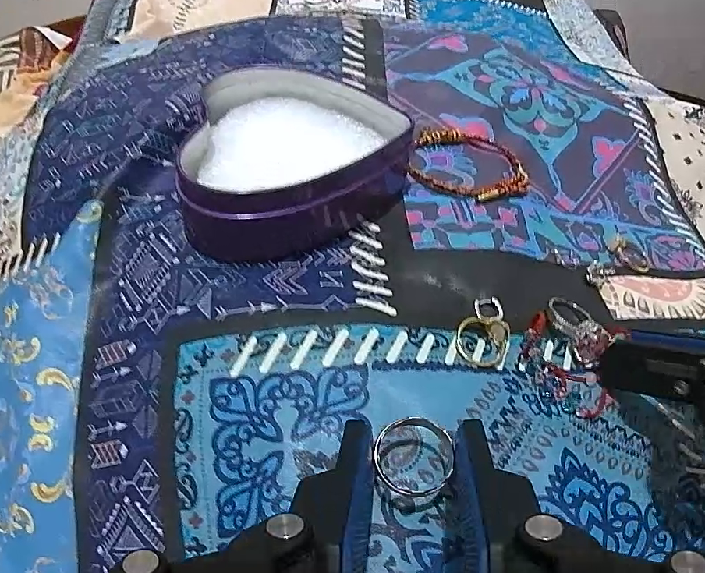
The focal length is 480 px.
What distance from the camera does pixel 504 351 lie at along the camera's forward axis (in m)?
0.163

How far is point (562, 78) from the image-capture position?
0.993 ft

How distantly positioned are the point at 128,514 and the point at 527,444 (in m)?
0.132

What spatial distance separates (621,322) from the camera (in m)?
0.182

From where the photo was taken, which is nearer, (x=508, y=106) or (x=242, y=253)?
(x=242, y=253)

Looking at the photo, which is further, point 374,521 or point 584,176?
point 584,176

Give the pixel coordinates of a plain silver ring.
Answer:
(412, 458)

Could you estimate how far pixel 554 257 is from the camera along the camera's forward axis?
205 mm

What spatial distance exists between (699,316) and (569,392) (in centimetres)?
10.2

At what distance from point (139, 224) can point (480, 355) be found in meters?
0.153

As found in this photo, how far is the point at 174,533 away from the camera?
126 millimetres

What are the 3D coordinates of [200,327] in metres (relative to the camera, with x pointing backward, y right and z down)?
(-0.162, -0.054, 0.014)

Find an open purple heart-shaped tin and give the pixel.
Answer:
(290,181)

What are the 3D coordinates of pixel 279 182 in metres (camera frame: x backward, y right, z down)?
(-0.179, -0.028, -0.039)

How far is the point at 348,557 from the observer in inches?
2.85

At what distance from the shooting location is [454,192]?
0.213 meters

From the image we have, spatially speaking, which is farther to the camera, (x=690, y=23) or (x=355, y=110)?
(x=690, y=23)

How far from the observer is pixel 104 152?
0.710 ft

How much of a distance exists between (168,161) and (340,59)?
4.92 inches
